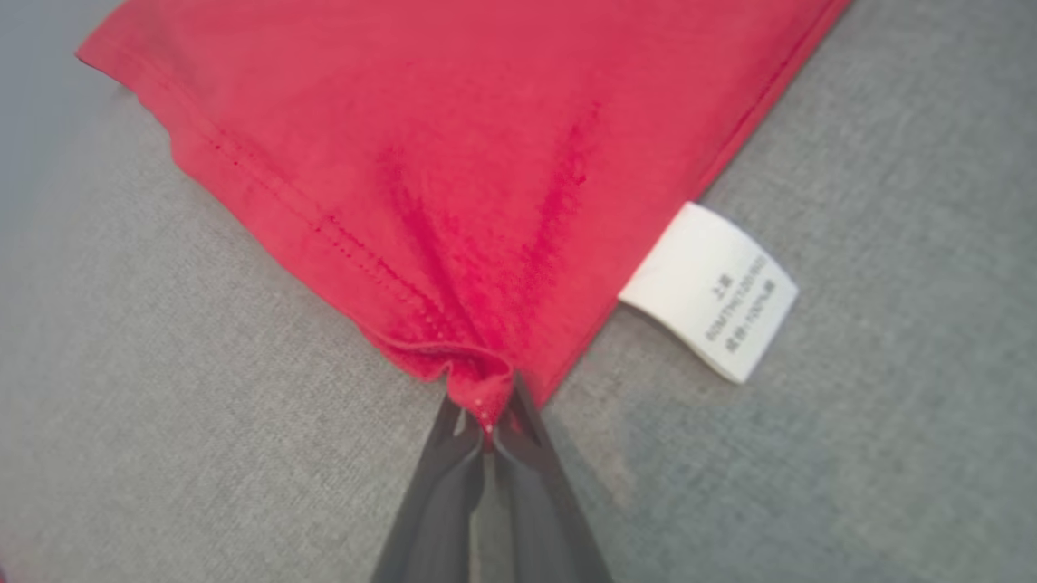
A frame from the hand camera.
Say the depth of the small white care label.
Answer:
8.9 centimeters
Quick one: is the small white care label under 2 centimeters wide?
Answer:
no
